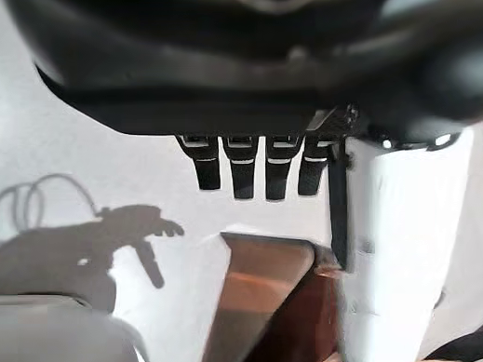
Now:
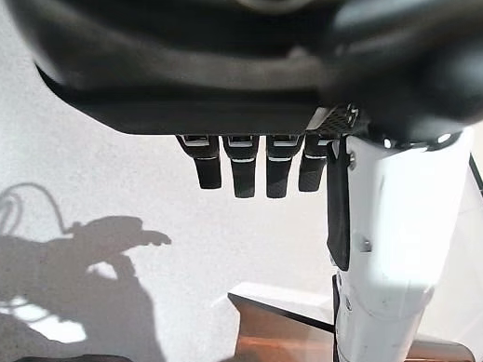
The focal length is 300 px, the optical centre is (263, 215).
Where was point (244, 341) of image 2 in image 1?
[233, 277]
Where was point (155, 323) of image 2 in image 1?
[150, 249]
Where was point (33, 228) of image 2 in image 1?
[43, 154]
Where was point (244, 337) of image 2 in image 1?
[234, 272]
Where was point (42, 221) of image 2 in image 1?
[50, 148]
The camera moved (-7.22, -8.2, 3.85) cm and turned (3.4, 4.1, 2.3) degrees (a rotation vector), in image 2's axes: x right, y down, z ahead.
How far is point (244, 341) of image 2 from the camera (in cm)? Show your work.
Same point in image 1: (233, 277)
Lens distortion: small
Corrected for the turn = (233, 277) rotated by (-3.4, -4.1, -2.3) degrees = (213, 298)
Shift in y = 298 − 341 = -43 px
Pixels from centre = 298 − 215 = 83 px
Depth = (focal length × move down − pixels from centre × move ahead) / shift = (300 × (-8.2) − 83 × 3.85) / (-43) = (-2460 − 319.55) / (-43) = -2779.55 / (-43) = 64.6 cm
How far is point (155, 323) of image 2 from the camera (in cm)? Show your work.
Same point in image 1: (150, 249)
Lens distortion: small
Corrected for the turn = (150, 249) rotated by (-3.4, -4.1, -2.3) degrees = (125, 274)
Shift in y = 274 − 323 = -49 px
Pixels from centre = 274 − 215 = 59 px
Depth = (focal length × move down − pixels from centre × move ahead) / shift = (300 × (-8.2) − 59 × 3.85) / (-49) = (-2460 − 227.15) / (-49) = -2687.15 / (-49) = 54.8 cm
